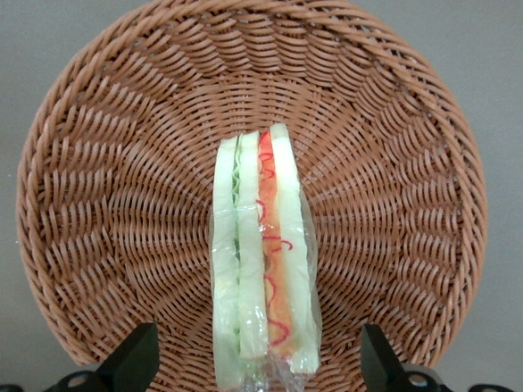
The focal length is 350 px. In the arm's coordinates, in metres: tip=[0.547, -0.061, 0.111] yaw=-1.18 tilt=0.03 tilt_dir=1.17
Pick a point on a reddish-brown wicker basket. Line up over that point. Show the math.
Reddish-brown wicker basket: at (181, 76)
Spot straight below the gripper: (262, 329)
Offset right in the image ≈ -0.060 m
Offset up in the image ≈ 0.137 m
Image right, in the arm's axes = (cos(yaw), sin(yaw)) = (cos(-1.18), sin(-1.18)) = (0.381, -0.925)
Image up, in the arm's axes = (-sin(yaw), cos(yaw)) = (0.925, 0.381)
Move = offset right × image right + offset up × image up = -0.060 × (0.381, -0.925) + 0.137 × (0.925, 0.381) = (0.104, 0.108) m
Target = tip + move = (0.547, -0.061) + (0.104, 0.108) = (0.651, 0.047) m
Distance to move = √(0.104² + 0.108²) = 0.150 m
Lined up before the move (within 0.02 m)? 0.150 ≥ 0.02, so no
